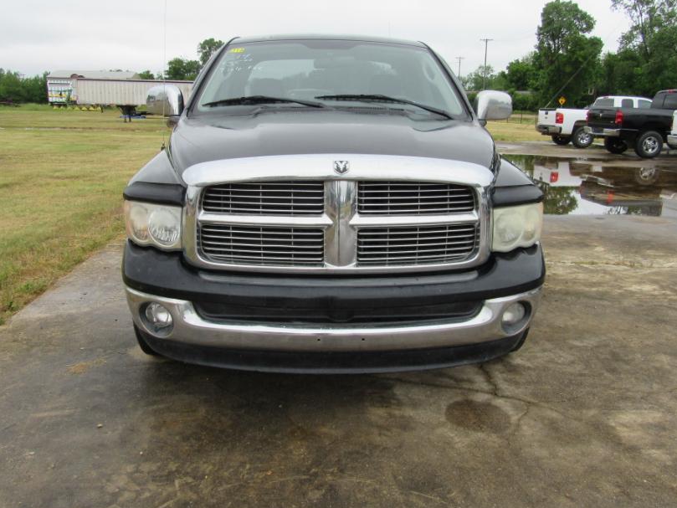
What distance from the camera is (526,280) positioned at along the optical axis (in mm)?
2730

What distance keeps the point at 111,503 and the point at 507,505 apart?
4.64ft

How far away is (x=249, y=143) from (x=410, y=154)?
70 cm

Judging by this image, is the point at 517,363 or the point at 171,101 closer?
the point at 517,363

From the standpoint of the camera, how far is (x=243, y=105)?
3635mm

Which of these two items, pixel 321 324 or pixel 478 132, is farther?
pixel 478 132

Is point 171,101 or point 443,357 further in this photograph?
point 171,101

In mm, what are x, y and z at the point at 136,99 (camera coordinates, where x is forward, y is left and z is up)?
(52132, 16564, 12734)

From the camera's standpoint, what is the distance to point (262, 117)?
3.27m

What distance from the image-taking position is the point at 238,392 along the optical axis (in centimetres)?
311

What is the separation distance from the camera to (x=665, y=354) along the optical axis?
3578 mm

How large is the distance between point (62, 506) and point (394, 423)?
136cm

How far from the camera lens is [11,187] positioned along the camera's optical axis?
927 centimetres

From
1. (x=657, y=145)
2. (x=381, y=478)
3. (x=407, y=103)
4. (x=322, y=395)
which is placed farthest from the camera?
(x=657, y=145)

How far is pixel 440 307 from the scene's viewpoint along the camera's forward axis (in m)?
2.62

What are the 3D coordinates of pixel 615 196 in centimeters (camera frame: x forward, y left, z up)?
(962, -424, 89)

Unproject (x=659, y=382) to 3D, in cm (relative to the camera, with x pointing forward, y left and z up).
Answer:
(323, -164, -66)

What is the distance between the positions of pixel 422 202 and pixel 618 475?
4.33 ft

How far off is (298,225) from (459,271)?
0.73 meters

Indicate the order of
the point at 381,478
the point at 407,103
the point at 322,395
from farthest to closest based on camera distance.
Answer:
the point at 407,103
the point at 322,395
the point at 381,478

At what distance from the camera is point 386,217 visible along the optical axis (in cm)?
260

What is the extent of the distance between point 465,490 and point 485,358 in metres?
0.62

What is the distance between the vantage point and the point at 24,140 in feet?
63.5
